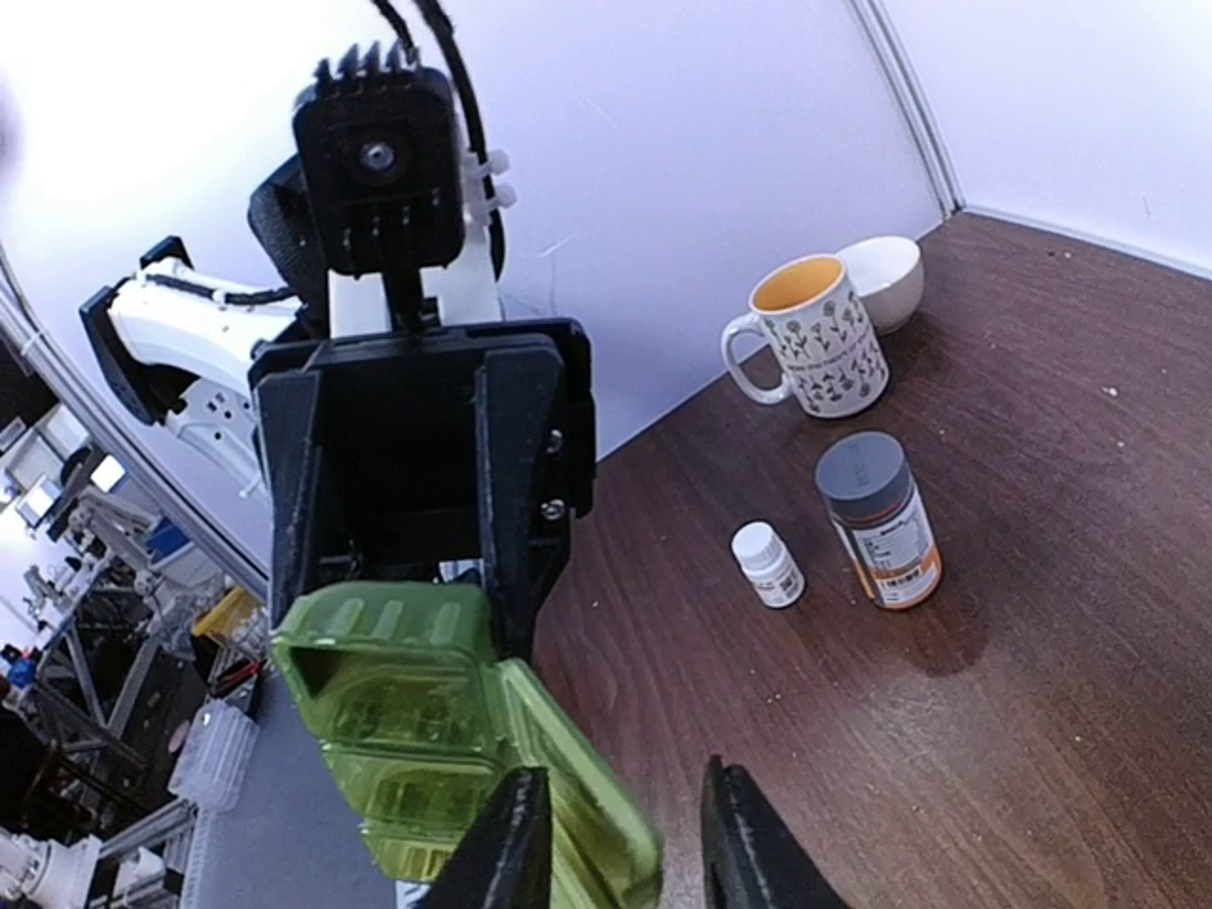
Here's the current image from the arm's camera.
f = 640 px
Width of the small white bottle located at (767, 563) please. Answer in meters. 0.032
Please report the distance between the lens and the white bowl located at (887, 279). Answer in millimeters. 581
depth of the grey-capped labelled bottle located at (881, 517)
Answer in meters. 0.321
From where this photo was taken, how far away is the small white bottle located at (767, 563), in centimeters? 40.5
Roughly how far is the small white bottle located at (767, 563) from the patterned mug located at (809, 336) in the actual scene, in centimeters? 18.9
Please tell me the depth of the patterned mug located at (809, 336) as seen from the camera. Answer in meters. 0.484
